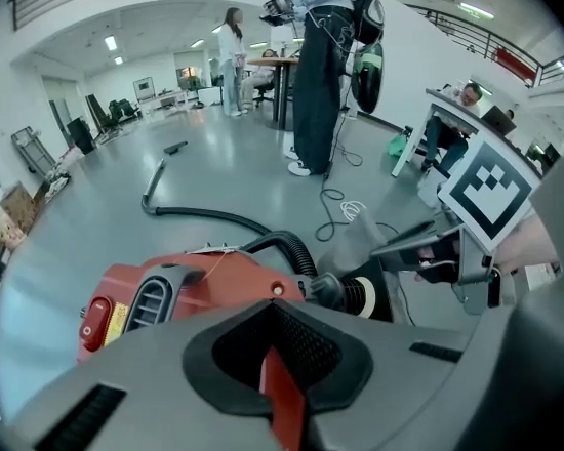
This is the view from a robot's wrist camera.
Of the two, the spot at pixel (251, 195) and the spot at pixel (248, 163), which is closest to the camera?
The spot at pixel (251, 195).
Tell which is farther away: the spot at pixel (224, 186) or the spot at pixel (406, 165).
The spot at pixel (406, 165).
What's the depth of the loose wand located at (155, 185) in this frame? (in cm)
About 85.1 cm.
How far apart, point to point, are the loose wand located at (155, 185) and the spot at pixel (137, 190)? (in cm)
About 14.0 cm.
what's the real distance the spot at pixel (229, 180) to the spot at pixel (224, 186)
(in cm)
About 5.8 cm.
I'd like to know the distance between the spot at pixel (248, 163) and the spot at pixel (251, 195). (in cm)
About 37.2 cm.
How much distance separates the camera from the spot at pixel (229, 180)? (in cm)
About 91.4 cm.
